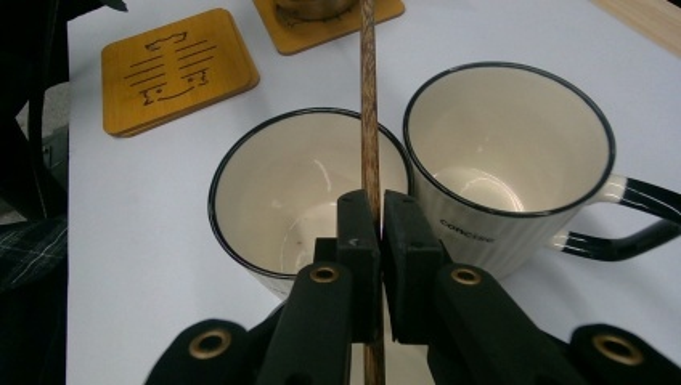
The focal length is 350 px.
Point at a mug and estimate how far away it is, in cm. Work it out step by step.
Location: (509, 140)
Endpoints: (527, 67), (553, 248)
Apparent span = √((553 - 527)² + (248 - 67)²) = 183 px
True span ≈ 10.0 cm
Distance from the camera = focal length · true span / apparent span = 350 · 10.0 / 183 = 19.1 cm
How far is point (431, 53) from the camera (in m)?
0.323
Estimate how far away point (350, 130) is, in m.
0.172
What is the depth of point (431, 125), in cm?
19.1
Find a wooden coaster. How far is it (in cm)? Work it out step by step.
Location: (179, 68)
Endpoints: (102, 96), (242, 44)
Apparent span = √((242 - 102)² + (96 - 44)²) = 149 px
True span ≈ 14.5 cm
Distance from the camera = focal length · true span / apparent span = 350 · 14.5 / 149 = 34.1 cm
